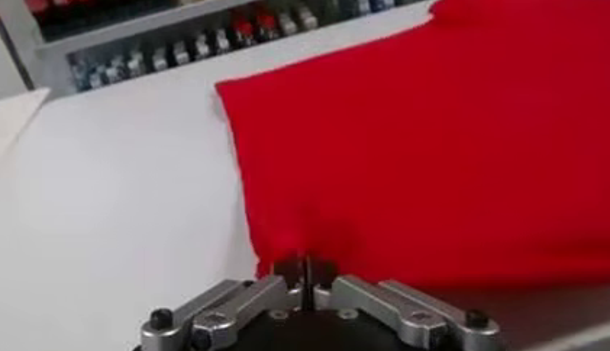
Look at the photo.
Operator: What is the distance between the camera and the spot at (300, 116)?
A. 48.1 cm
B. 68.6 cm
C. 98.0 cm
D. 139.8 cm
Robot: A. 48.1 cm
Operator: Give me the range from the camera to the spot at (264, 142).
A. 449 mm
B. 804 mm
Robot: A. 449 mm
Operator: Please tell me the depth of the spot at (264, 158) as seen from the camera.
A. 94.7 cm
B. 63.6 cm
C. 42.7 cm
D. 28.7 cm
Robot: C. 42.7 cm
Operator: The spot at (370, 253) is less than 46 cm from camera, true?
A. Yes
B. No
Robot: A. Yes
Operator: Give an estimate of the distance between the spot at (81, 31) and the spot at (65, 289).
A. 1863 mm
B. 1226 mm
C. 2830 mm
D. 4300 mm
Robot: B. 1226 mm
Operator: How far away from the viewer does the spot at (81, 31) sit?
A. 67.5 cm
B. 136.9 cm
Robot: B. 136.9 cm
